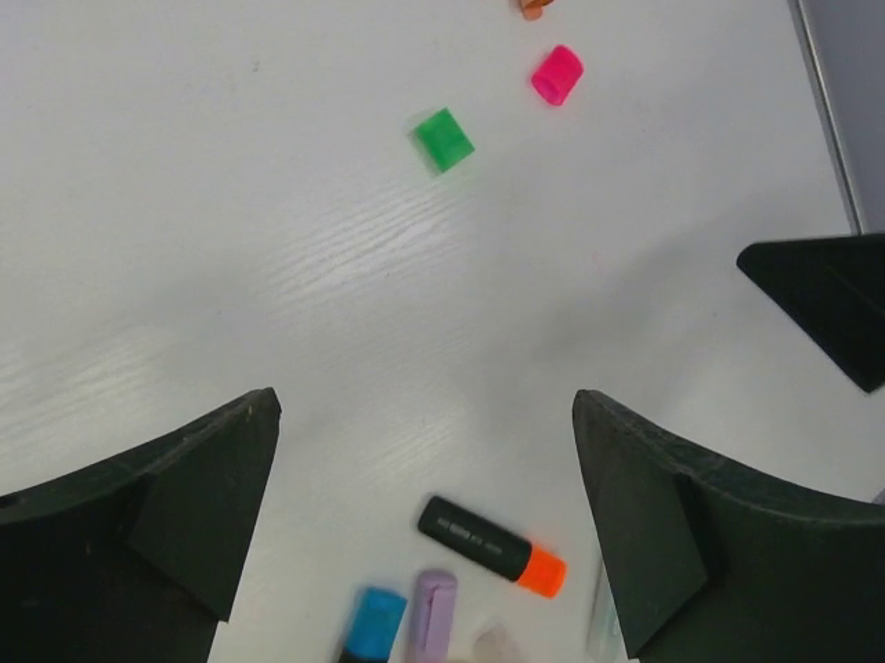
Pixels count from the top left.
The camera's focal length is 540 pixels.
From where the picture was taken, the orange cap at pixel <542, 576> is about 34.2 cm away.
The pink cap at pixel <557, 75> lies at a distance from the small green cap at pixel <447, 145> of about 9.5 cm.
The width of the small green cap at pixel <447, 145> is 2.4 cm.
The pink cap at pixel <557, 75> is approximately 3.3 cm in width.
